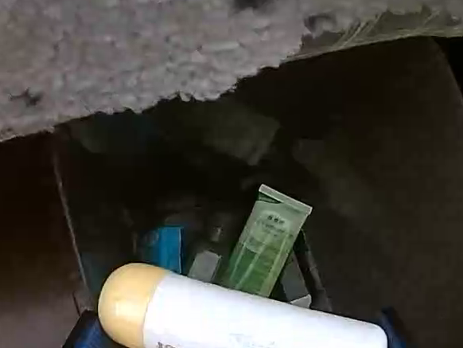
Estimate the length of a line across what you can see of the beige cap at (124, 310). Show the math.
True size ≈ 1.9 cm
Edge pixels: (114, 341), (141, 263)
Apparent size = sqrt((141 - 114)^2 + (341 - 263)^2) = 83 px
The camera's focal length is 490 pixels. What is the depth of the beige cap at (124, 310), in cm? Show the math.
Distance from the camera = focal length * true size / apparent size = 490 * 1.9 / 83 = 11.2 cm
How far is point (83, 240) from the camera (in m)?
0.176
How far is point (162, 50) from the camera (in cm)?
13.0
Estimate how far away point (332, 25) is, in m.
0.159
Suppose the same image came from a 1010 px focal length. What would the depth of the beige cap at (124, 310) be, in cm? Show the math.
Distance from the camera = focal length * true size / apparent size = 1010 * 1.9 / 83 = 23.1 cm
